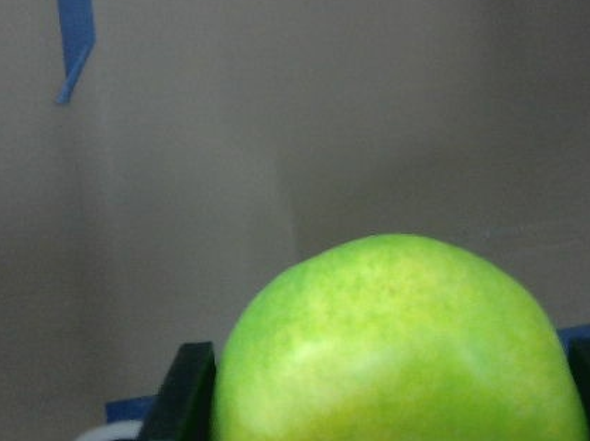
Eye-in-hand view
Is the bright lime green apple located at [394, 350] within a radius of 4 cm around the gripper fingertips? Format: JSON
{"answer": true}
